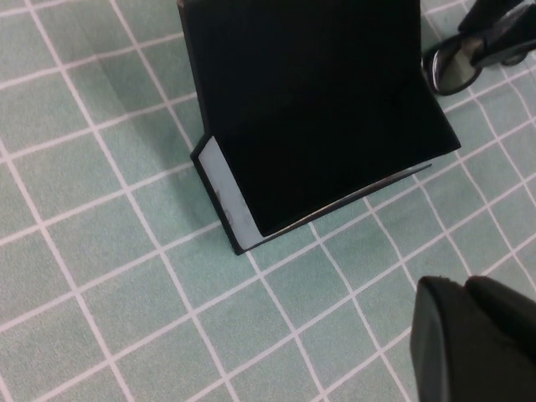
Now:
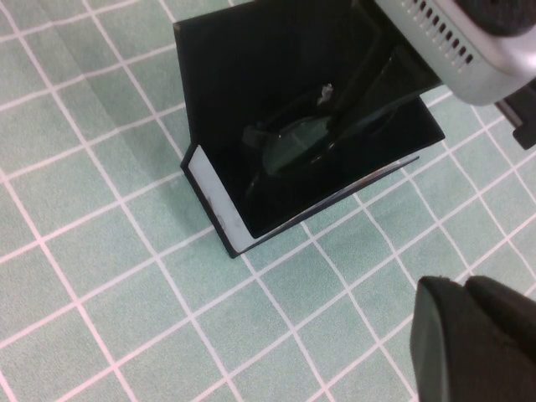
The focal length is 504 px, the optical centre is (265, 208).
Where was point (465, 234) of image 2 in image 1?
[471, 246]
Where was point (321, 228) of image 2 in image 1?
[328, 230]
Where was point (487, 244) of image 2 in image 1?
[493, 257]
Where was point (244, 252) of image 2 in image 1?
[249, 250]
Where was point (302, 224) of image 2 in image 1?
[310, 224]
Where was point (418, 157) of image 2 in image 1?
[430, 164]
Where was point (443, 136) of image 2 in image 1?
[459, 145]
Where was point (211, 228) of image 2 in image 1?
[218, 223]
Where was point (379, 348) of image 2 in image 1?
[380, 357]
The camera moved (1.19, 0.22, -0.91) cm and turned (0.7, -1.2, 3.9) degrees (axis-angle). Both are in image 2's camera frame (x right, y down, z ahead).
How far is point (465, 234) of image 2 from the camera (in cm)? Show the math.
Same point in image 1: (471, 246)
Lens distortion: small
With the camera's turn undone = (471, 246) rotated by (-0.7, 1.2, -3.9) degrees = (486, 238)
Shift in x = 486 - 465 = 21 px
Pixels from centre = 486 - 265 = 221 px
Depth = (focal length * move right - pixels from centre * move ahead) / shift = (504 * 1.19 - 221 * (-0.91)) / 21 = (599.76 - (-201.11)) / 21 = 800.87 / 21 = 38.1 cm
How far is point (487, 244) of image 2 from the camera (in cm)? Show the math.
Same point in image 1: (493, 257)
Lens distortion: small
With the camera's turn undone = (493, 257) rotated by (-0.7, 1.2, -3.9) degrees = (509, 248)
Shift in x = 509 - 487 = 22 px
Pixels from centre = 509 - 265 = 244 px
Depth = (focal length * move right - pixels from centre * move ahead) / shift = (504 * 1.19 - 244 * (-0.91)) / 22 = (599.76 - (-222.04)) / 22 = 821.8 / 22 = 37.4 cm
